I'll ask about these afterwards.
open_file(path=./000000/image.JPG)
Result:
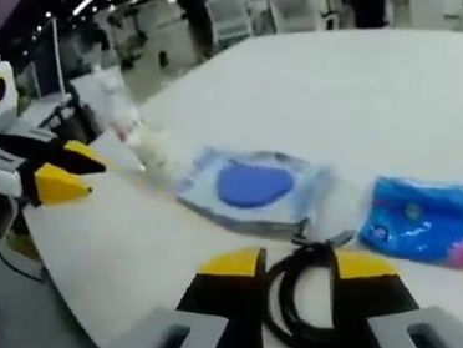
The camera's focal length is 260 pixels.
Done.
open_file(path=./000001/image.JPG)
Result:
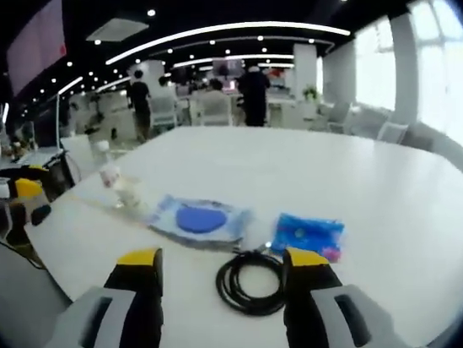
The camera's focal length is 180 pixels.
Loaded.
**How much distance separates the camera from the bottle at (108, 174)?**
Around 360 mm.

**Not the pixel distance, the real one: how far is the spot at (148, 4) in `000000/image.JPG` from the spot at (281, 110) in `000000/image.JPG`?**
Around 5457 mm.

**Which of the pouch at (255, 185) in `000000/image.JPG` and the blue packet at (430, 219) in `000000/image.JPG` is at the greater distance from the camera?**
The pouch.

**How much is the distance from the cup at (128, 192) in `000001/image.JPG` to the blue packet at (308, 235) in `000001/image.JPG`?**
Around 377 mm.

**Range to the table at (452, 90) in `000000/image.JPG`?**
Around 359 mm.

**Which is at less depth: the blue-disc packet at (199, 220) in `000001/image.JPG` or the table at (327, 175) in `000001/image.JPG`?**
The blue-disc packet.

